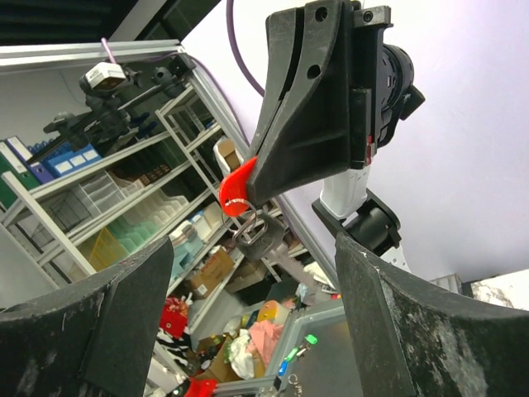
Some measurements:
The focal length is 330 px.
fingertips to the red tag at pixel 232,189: 30 mm
